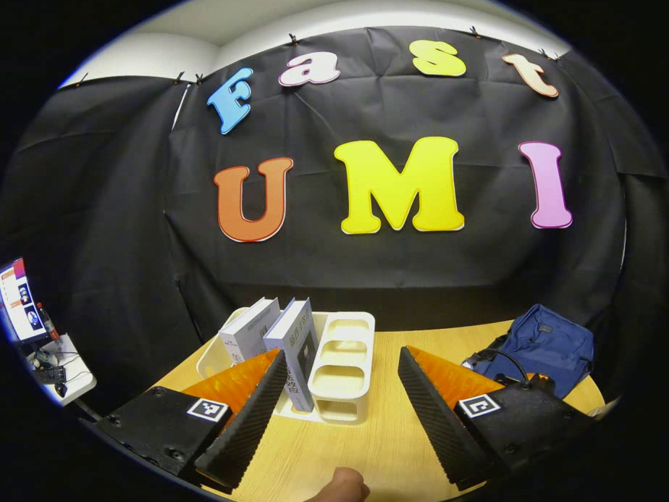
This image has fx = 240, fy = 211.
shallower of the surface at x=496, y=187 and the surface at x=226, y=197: the surface at x=496, y=187
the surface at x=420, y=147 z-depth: 50.3 cm
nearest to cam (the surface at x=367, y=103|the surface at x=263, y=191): the surface at x=367, y=103
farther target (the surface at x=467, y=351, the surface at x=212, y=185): the surface at x=212, y=185
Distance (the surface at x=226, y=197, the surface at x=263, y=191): 15.4 cm
